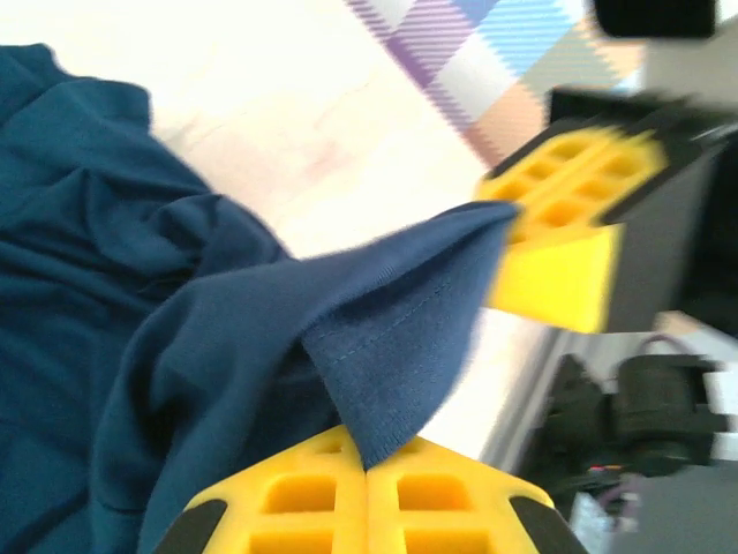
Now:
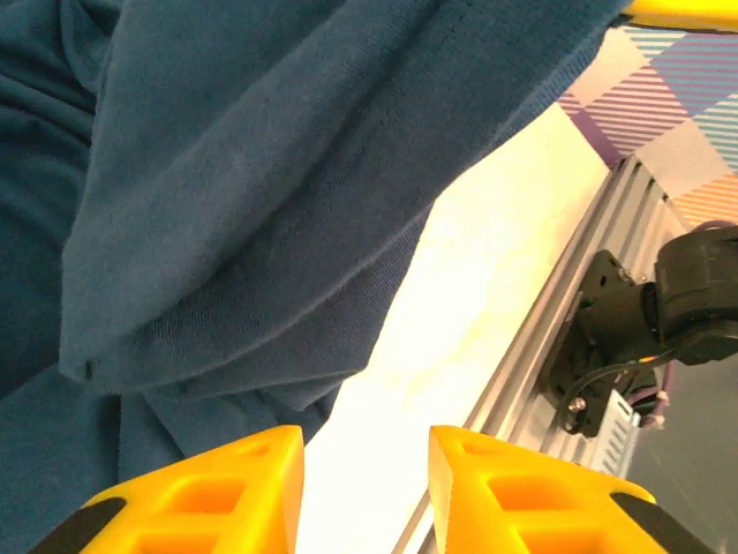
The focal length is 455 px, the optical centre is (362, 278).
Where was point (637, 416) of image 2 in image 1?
[609, 518]
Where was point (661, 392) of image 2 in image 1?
[627, 494]
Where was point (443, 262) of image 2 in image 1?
hidden
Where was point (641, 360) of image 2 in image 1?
[606, 467]
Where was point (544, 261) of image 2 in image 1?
[516, 368]
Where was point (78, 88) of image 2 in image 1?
[95, 251]
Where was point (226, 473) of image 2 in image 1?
on the gripper
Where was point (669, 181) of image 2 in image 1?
hidden
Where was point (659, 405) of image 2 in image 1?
[626, 507]
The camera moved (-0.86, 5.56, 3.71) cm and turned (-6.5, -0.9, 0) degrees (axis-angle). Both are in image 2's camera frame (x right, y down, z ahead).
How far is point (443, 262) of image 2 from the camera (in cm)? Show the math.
Same point in image 1: hidden, so can't triangulate
Estimated depth: about 36.3 cm
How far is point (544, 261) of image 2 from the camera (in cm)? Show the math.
Same point in image 1: (516, 368)
Lens distortion: small
Corrected for the turn = (516, 368) rotated by (6.5, 0.9, 0) degrees = (522, 316)
Parallax in y = 316 - 261 = 55 px
Pixels from centre = 316 - 278 = 38 px
Depth = (focal length * move down - pixels from centre * move ahead) / parallax = (455 * 5.56 - 38 * 3.71) / 55 = (2529.8 - 140.98) / 55 = 2388.82 / 55 = 43.4 cm
